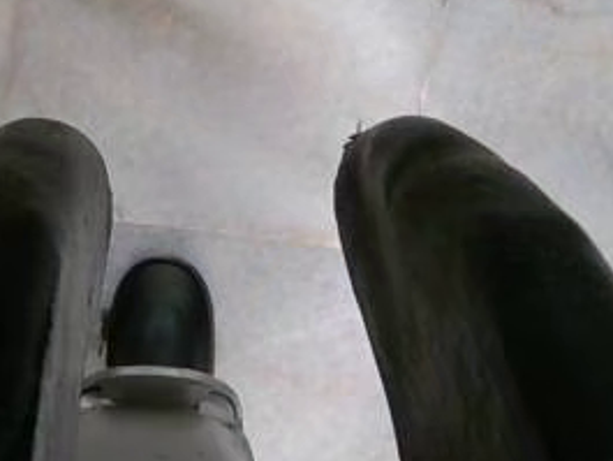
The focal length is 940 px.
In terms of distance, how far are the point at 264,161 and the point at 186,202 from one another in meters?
0.060

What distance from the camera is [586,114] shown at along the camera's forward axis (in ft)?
2.167

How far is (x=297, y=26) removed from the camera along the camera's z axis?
634mm

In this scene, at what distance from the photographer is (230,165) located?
63.2 cm

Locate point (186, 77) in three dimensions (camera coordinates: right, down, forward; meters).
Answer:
(-0.082, -0.102, 0.627)

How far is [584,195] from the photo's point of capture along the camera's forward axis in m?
0.663

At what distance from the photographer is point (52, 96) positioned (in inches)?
24.31

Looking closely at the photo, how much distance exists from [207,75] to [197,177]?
2.69 inches

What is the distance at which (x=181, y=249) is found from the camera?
63.1cm

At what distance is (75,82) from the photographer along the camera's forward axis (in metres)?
0.619

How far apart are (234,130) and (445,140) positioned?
21.58 inches

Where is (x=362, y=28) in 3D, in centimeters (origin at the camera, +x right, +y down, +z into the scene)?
(3.5, -13.5, 63.9)

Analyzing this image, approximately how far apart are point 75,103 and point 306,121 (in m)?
0.156

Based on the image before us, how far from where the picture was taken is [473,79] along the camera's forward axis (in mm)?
649

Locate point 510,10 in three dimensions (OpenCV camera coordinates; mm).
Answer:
(134, -147, 650)

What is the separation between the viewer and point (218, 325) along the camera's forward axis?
0.635 metres
